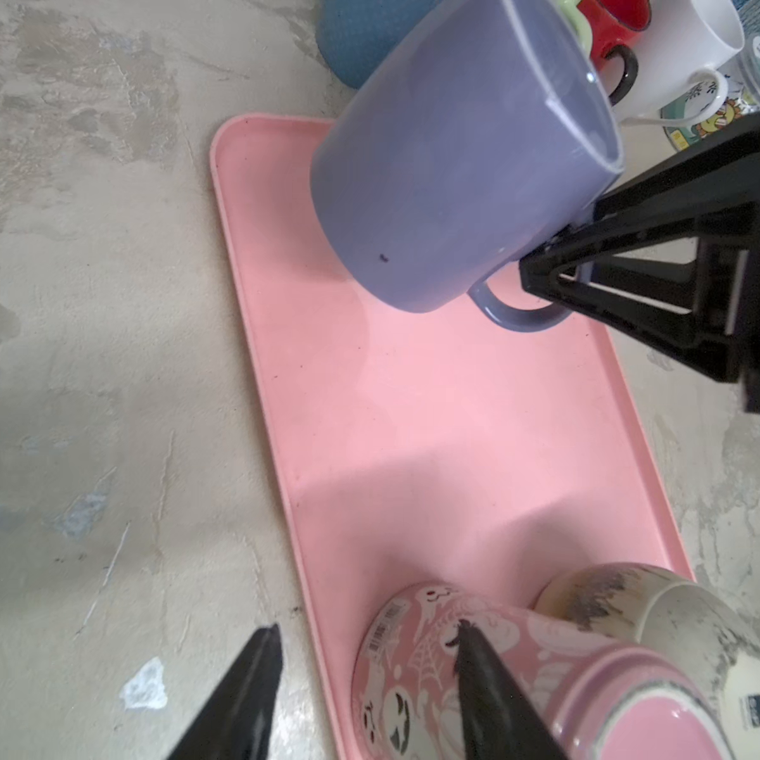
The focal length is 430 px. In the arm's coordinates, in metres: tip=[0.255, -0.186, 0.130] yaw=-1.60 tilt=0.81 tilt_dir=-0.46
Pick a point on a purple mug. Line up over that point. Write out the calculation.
Purple mug: at (456, 165)
Going straight down, the gripper lands at: (261, 545)
Error right in the image ~ 0.035 m
Error up in the image ~ 0.122 m
Image right, in the arm's axes = (cos(yaw), sin(yaw)) = (cos(-1.60), sin(-1.60)) = (-0.029, -1.000)
Image up, in the arm's axes = (-sin(yaw), cos(yaw)) = (1.000, -0.029)
Move = error right * image right + error up * image up = 0.035 * (-0.029, -1.000) + 0.122 * (1.000, -0.029) = (0.121, -0.039) m
New position = tip + move = (0.255, -0.186) + (0.121, -0.039) = (0.376, -0.225) m
Distance to move = sqrt(0.121**2 + (-0.039)**2) = 0.127 m
Lined up before the move (within 0.02 m)? 0.127 >= 0.02, so no
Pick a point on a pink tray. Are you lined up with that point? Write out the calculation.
Pink tray: at (410, 407)
Going straight down, the gripper lands at: (261, 545)
Error right in the image ~ 0.083 m
Error up in the image ~ 0.066 m
Image right, in the arm's axes = (cos(yaw), sin(yaw)) = (cos(-1.60), sin(-1.60)) = (-0.029, -1.000)
Image up, in the arm's axes = (-sin(yaw), cos(yaw)) = (1.000, -0.029)
Move = error right * image right + error up * image up = 0.083 * (-0.029, -1.000) + 0.066 * (1.000, -0.029) = (0.064, -0.085) m
New position = tip + move = (0.255, -0.186) + (0.064, -0.085) = (0.319, -0.271) m
Distance to move = sqrt(0.064**2 + (-0.085)**2) = 0.106 m
Lined up (within 0.02 m)? 0.106 >= 0.02, so no
